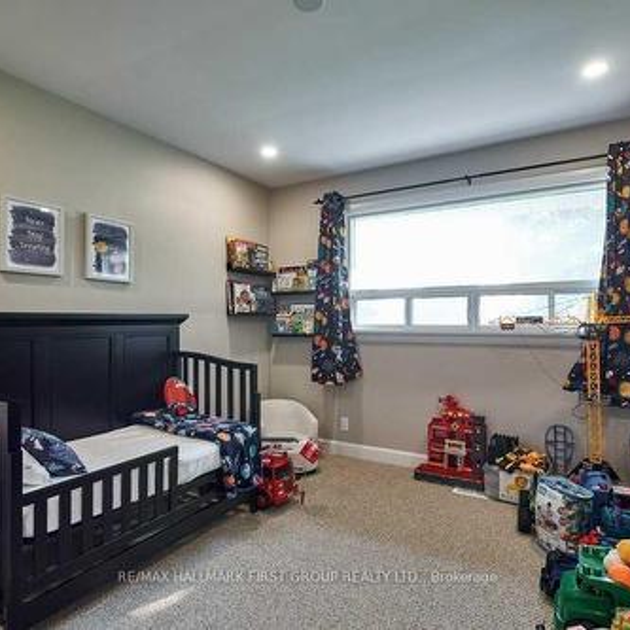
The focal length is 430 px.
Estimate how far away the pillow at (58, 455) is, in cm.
185.7
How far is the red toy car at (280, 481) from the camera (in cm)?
271.5
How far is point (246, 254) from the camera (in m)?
3.793
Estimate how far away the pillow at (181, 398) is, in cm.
294.5
